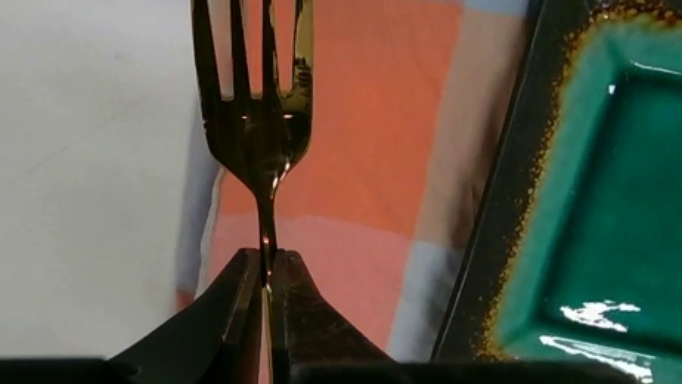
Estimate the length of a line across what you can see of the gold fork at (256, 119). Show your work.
True size ≈ 2.4 cm
Opposite edges: (204, 121), (310, 118)
Apparent size = sqrt((310 - 204)^2 + (121 - 118)^2) = 106 px
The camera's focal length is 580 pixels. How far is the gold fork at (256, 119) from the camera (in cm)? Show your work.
Distance from the camera = focal length * true size / apparent size = 580 * 2.4 / 106 = 13.1 cm
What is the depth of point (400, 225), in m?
0.27
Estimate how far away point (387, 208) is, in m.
0.26
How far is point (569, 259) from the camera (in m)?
0.26
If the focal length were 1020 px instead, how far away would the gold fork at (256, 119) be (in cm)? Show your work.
Distance from the camera = focal length * true size / apparent size = 1020 * 2.4 / 106 = 23.1 cm
